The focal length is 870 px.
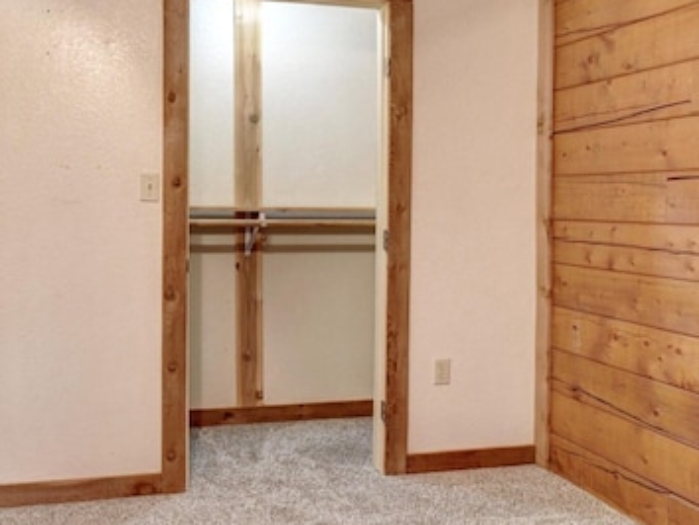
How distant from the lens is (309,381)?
458cm

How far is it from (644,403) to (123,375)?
1860mm

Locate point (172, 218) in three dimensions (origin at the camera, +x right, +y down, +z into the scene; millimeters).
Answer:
(-663, -166, 3214)

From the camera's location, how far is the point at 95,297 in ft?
10.3

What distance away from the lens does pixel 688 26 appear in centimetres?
286

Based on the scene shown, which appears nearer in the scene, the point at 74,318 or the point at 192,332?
the point at 74,318

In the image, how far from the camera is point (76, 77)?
3086 mm

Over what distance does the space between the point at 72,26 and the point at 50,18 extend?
0.26 ft

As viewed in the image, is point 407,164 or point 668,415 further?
point 407,164

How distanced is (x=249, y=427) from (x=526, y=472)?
1436 millimetres

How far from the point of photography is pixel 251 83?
4.40 meters

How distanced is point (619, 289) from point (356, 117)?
1904 mm

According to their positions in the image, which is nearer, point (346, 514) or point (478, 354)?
point (346, 514)

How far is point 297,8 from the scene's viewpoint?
4.48 metres

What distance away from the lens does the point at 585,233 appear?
341cm

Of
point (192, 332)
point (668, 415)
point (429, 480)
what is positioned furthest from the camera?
point (192, 332)

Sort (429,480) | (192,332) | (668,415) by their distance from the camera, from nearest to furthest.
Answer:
(668,415)
(429,480)
(192,332)

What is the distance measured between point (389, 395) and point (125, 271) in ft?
3.86

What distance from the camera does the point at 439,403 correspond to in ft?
11.9

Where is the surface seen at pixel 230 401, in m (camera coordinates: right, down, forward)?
(-0.62, 0.72, 4.41)

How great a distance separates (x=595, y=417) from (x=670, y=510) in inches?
20.3

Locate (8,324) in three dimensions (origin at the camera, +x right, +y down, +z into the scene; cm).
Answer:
(-124, 23, 305)

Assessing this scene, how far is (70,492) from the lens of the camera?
10.2 ft
